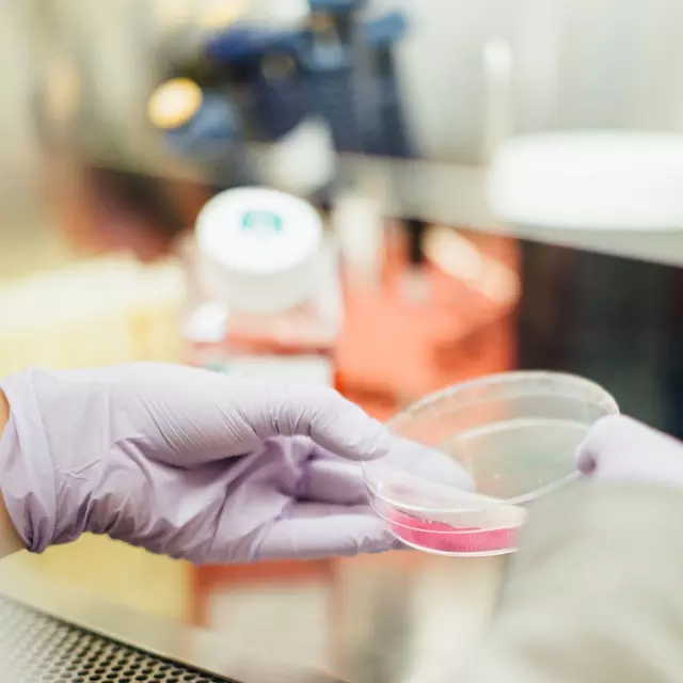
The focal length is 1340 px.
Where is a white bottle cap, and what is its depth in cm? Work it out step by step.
Location: (259, 248)
Edges: (211, 199), (306, 298)
Apparent size = √((306 − 211)² + (298 − 199)²) = 137 px
Physical size ≈ 6.0 cm
Distance = focal length × physical size ÷ apparent size = 1340 × 6.0 ÷ 137 = 58.7 cm
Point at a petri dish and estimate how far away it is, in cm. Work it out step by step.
Location: (482, 459)
Edges: (384, 519), (600, 386)
Apparent size = √((600 − 384)² + (519 − 386)²) = 254 px
Physical size ≈ 8.7 cm
Distance = focal length × physical size ÷ apparent size = 1340 × 8.7 ÷ 254 = 45.9 cm
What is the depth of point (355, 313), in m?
0.645
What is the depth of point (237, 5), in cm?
70.3
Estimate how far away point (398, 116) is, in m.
0.682
